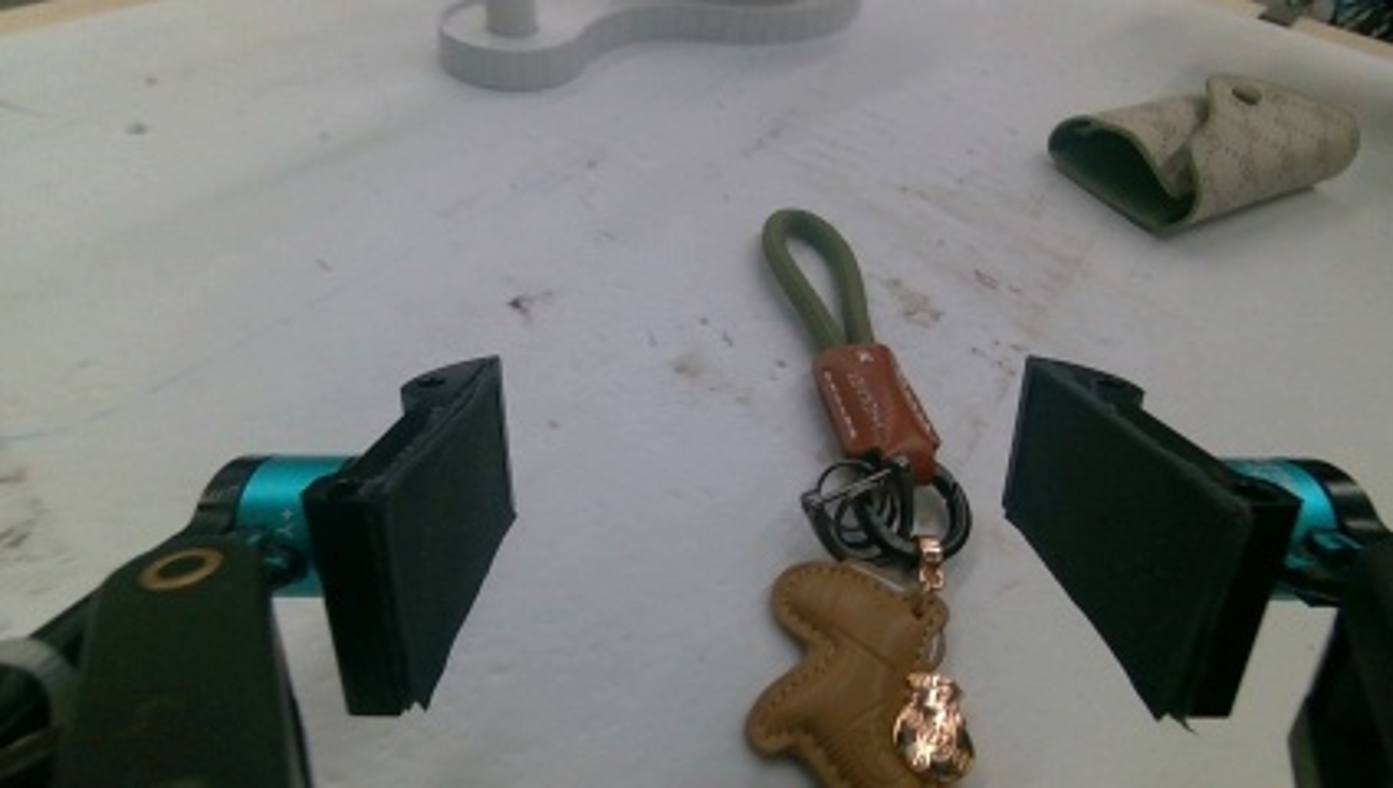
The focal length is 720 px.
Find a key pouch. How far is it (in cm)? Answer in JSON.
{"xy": [1187, 155], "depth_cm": 24.9}
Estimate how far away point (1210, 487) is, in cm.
7.0
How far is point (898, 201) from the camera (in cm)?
25.8
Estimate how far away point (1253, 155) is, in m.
0.255
